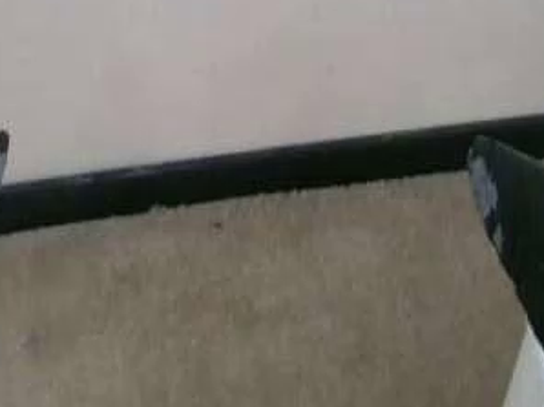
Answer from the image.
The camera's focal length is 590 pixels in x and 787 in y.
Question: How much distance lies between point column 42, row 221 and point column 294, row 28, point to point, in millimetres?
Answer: About 340 millimeters.

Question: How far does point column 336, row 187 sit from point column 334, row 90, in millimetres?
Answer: 107 millimeters

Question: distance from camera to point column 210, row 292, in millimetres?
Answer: Point column 210, row 292 sits about 650 millimeters away.

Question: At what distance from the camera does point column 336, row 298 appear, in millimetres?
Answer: Around 659 millimeters.

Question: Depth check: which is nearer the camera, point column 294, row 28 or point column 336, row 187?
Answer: Point column 294, row 28 is nearer.

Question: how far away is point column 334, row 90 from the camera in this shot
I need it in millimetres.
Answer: That's 683 millimeters.

